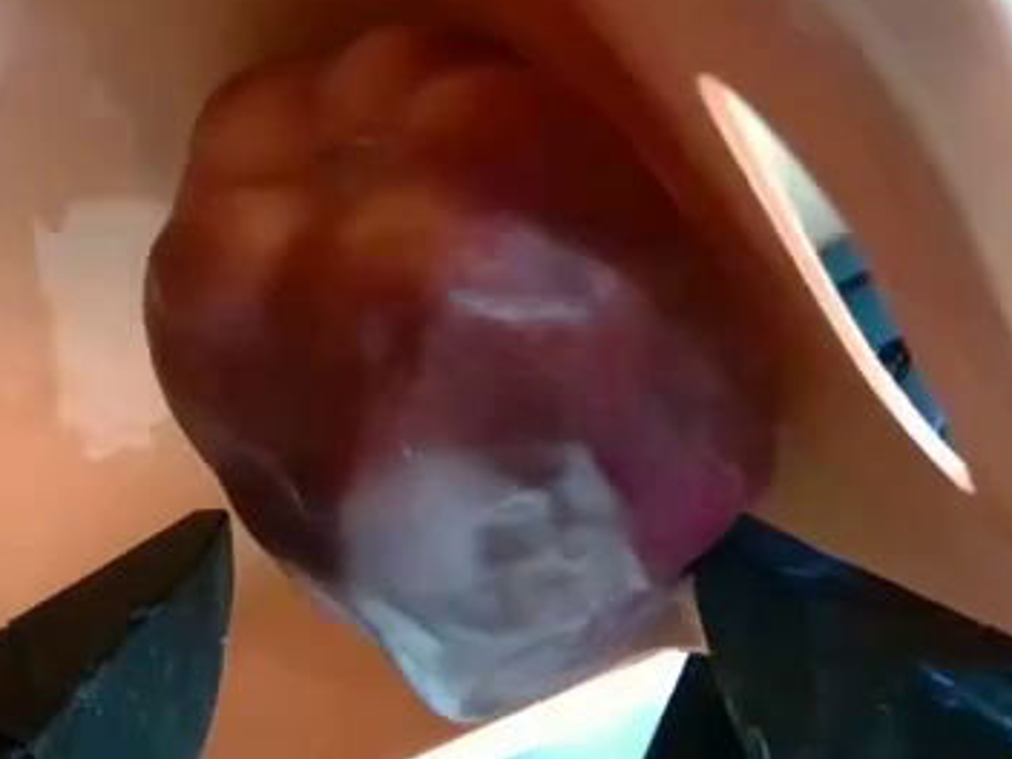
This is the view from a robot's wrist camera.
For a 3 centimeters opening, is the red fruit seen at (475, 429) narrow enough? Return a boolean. false
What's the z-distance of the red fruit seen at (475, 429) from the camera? around 8.7 centimeters
